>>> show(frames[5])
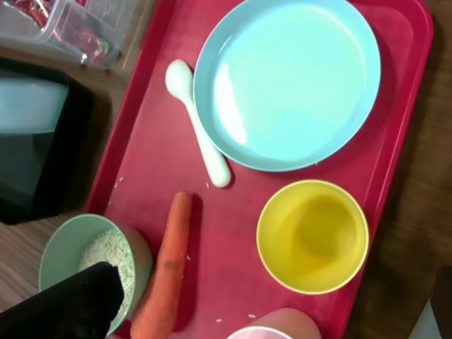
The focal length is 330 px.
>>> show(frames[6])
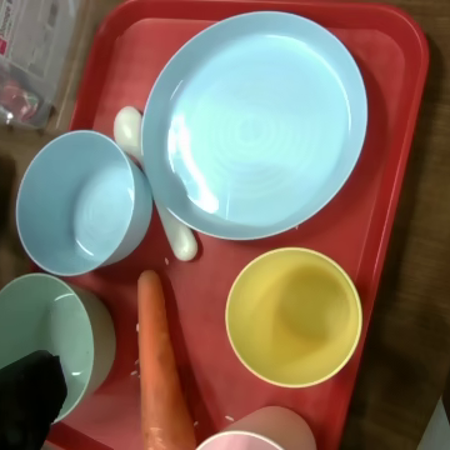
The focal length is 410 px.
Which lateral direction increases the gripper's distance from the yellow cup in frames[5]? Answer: left
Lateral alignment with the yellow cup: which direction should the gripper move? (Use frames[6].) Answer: right
